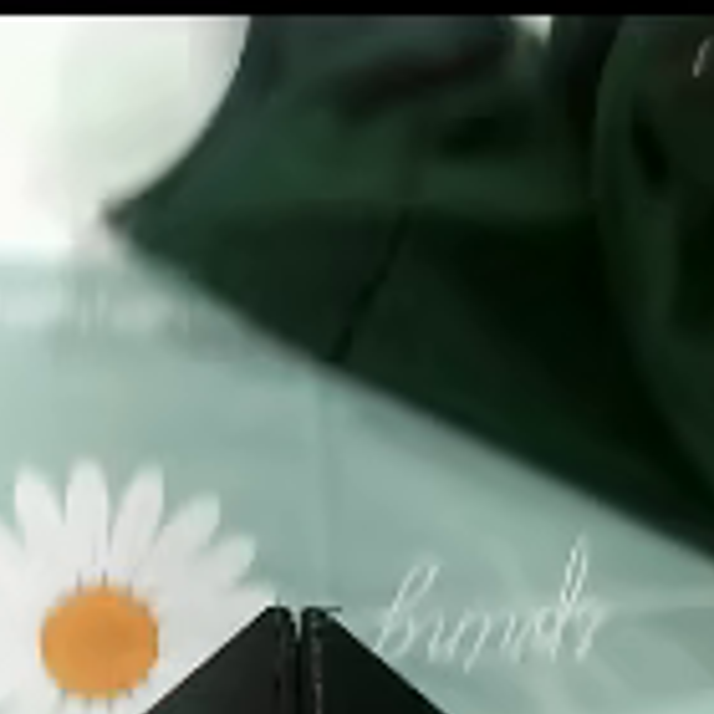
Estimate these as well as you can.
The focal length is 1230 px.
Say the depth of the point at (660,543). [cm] 47.7 cm
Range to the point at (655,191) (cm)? 50.3 cm
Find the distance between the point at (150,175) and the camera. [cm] 42.3 cm
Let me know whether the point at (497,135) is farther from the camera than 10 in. yes
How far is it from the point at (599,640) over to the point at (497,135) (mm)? 196 mm
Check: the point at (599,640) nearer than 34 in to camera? yes
